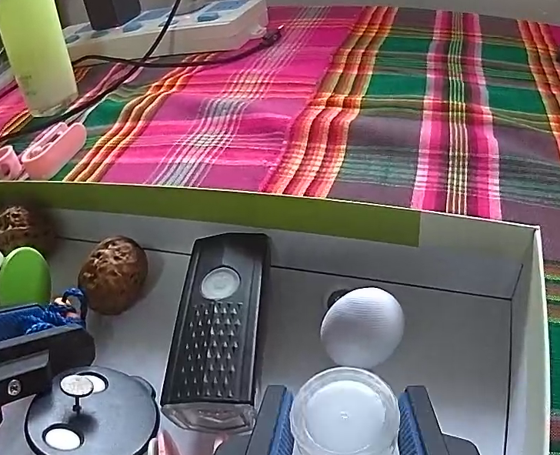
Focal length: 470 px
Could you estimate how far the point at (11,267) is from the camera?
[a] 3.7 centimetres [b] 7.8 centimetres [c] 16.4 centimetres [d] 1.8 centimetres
[c]
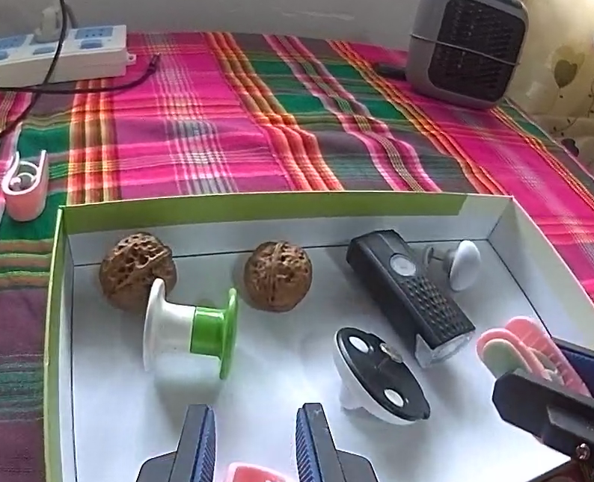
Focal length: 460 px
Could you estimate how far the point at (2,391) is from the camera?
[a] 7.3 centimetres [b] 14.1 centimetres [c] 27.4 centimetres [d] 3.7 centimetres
[b]
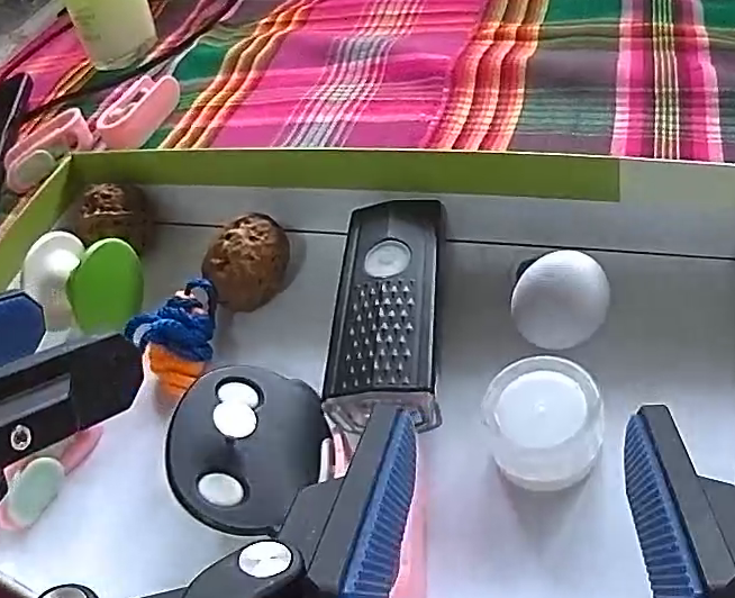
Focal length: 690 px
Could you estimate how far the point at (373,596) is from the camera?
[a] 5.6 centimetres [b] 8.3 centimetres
[b]
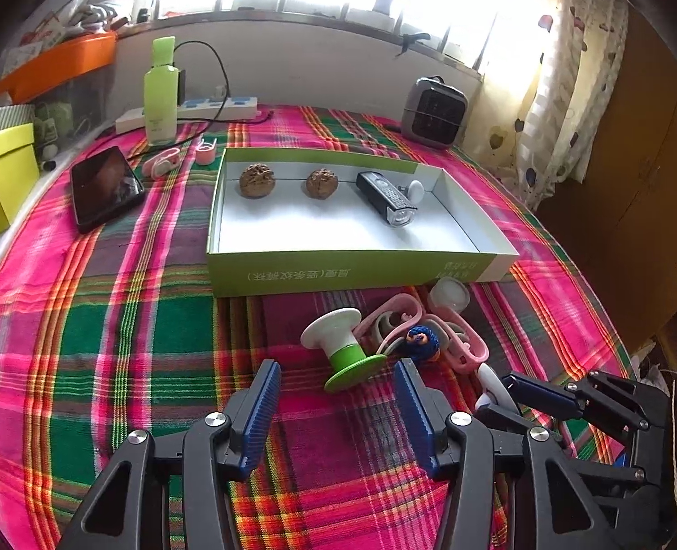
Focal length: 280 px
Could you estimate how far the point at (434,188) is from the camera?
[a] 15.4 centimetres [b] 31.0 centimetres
[b]
